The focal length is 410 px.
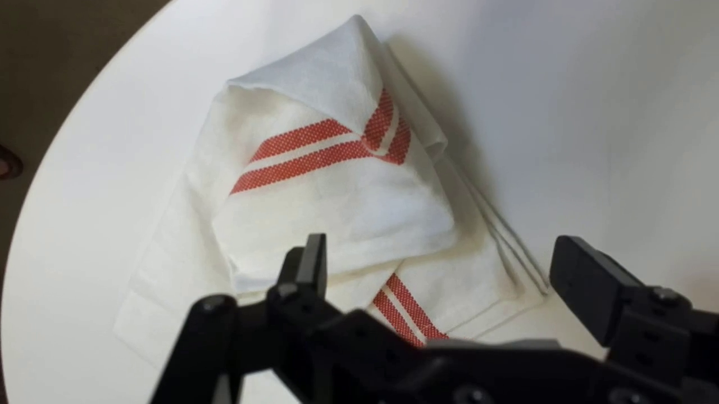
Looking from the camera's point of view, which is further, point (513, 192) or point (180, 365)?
point (513, 192)

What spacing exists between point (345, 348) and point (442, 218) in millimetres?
131

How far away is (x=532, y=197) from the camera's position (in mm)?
233

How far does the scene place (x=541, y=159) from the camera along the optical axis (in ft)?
0.742

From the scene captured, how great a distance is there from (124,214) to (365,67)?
209mm

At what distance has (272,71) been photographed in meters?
0.191

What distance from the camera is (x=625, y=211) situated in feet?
0.749

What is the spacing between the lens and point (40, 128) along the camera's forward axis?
1.239 meters

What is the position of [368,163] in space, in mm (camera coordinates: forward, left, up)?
(212, -5, 20)

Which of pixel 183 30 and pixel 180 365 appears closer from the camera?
pixel 180 365

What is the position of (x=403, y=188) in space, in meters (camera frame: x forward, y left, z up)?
(0.207, -0.022, 0.007)

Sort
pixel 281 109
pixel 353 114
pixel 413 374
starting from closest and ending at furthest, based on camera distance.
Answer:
pixel 413 374, pixel 353 114, pixel 281 109

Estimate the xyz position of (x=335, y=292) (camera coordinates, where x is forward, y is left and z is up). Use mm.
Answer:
(257, 15, -56)

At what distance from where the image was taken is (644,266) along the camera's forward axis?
23.6 centimetres

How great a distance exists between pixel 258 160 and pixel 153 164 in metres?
0.092

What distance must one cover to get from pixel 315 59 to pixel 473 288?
0.524 feet

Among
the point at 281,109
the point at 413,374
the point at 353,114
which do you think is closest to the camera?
the point at 413,374

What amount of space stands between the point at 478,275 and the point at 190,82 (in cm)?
21.0

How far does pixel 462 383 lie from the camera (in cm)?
7.7

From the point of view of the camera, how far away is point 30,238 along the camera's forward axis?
1.037 feet

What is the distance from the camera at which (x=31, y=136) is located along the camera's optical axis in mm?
1251

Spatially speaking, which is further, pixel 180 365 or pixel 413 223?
pixel 413 223

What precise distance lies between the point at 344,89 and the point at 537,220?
137 mm
